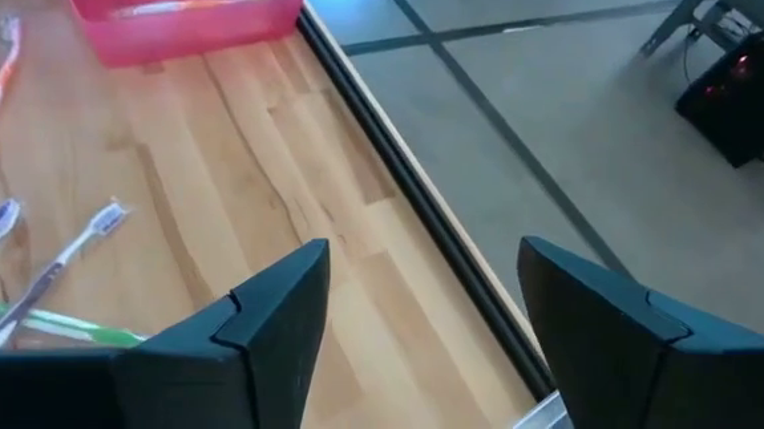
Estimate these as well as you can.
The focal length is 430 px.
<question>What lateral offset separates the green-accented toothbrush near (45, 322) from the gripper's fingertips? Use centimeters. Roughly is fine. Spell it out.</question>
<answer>Twenty-eight centimetres to the left</answer>
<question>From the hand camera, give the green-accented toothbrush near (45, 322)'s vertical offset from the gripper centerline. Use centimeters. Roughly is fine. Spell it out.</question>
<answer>Sixteen centimetres down</answer>
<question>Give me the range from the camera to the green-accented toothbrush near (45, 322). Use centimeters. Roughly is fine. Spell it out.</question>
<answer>Thirty-three centimetres</answer>
